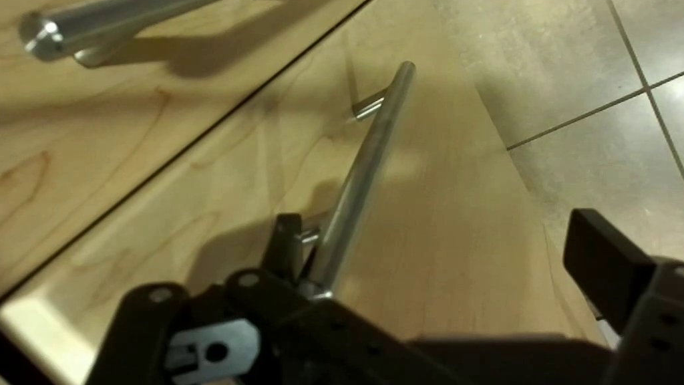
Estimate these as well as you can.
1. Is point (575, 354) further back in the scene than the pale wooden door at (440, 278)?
No.
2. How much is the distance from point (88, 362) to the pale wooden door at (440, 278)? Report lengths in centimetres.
24.6
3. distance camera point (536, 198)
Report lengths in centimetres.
85.0
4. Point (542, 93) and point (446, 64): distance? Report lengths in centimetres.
23.1
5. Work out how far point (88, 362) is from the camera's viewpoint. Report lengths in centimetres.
12.2
